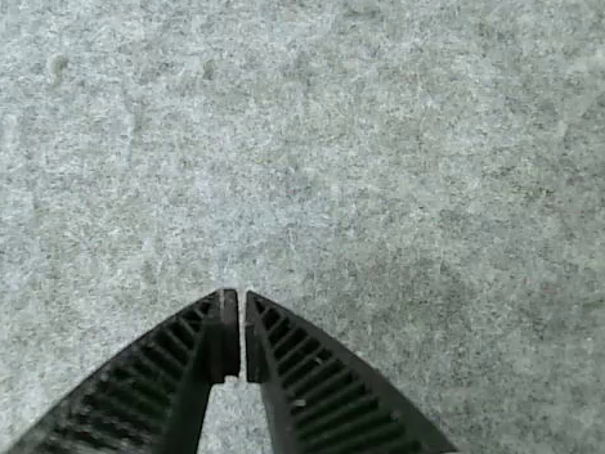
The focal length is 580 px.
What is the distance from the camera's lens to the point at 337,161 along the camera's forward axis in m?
0.17

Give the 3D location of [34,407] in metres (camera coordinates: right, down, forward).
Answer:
(-0.076, 0.051, 0.162)

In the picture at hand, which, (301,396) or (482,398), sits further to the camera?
(482,398)

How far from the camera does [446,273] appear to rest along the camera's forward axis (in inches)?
6.07

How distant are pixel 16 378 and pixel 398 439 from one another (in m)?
0.12

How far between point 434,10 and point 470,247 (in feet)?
0.23

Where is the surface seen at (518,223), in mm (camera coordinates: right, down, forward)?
(55, -1, 155)

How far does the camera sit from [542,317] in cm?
14.8

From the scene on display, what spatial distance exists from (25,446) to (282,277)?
0.09 m

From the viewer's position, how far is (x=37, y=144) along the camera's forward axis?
0.18m

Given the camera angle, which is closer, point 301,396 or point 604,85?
point 301,396

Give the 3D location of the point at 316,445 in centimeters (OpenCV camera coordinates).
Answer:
(0.2, 3.2, 8.6)

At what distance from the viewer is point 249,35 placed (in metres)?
0.18

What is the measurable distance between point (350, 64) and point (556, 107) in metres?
0.06

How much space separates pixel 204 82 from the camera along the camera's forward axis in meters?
0.18

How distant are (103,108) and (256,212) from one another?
0.06 metres

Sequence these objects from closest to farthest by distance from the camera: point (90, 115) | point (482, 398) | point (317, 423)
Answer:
point (317, 423)
point (482, 398)
point (90, 115)

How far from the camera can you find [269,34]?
180mm

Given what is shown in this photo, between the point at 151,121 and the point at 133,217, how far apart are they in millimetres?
31

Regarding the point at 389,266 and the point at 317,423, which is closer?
the point at 317,423

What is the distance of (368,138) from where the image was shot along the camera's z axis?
0.17 meters

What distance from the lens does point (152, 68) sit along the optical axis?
0.604ft

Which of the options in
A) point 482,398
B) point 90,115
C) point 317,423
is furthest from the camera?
point 90,115
